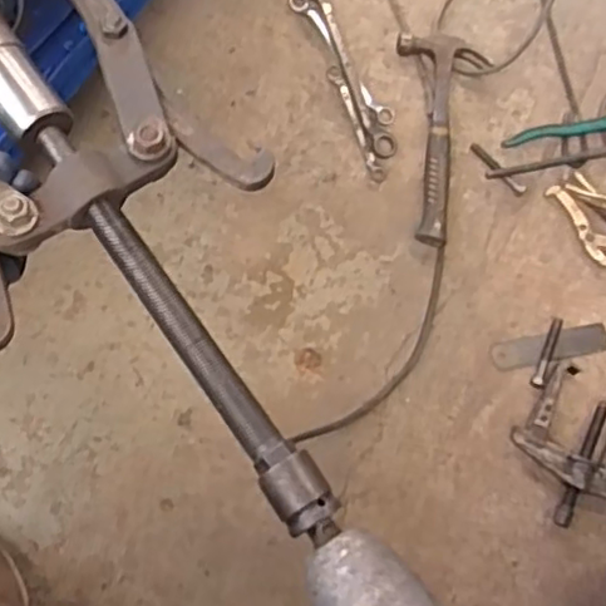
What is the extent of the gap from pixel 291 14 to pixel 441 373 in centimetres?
56.3

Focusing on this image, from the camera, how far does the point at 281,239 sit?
995 millimetres

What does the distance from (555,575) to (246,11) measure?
0.848m

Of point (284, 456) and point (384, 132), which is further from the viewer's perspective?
point (384, 132)

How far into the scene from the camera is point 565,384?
0.960 m

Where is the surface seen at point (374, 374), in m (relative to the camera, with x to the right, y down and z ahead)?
(0.086, 0.087, 0.948)

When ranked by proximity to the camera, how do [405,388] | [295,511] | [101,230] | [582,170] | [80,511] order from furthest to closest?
[582,170] → [405,388] → [80,511] → [101,230] → [295,511]

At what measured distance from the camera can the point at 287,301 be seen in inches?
38.06

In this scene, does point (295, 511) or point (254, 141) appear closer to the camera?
point (295, 511)

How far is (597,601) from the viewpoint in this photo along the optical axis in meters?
0.904

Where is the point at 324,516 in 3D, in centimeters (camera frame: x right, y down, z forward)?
(1.1, 11.6, 41.9)

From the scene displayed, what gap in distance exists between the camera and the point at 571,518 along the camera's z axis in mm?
926

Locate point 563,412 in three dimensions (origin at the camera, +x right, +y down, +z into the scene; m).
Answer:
(0.313, 0.130, 0.955)

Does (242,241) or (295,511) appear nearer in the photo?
(295,511)

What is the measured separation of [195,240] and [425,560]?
0.477 meters

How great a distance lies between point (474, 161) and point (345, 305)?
0.278m

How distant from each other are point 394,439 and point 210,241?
341mm

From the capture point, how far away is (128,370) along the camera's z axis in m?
0.917

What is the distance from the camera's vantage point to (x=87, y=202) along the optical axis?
464 mm

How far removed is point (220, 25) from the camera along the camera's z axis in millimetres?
1079

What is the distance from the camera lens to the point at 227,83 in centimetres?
105.3

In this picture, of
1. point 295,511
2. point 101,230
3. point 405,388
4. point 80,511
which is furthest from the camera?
point 405,388

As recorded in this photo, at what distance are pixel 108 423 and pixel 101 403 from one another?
2.6 cm
